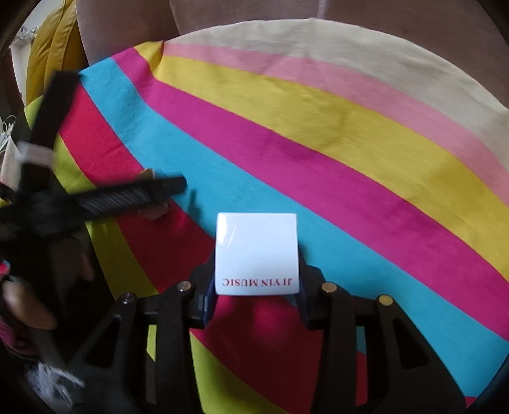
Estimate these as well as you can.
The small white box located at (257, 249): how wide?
approximately 4.1 centimetres
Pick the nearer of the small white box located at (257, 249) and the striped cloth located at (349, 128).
the small white box
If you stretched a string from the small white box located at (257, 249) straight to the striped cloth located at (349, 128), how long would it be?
approximately 10.8 centimetres
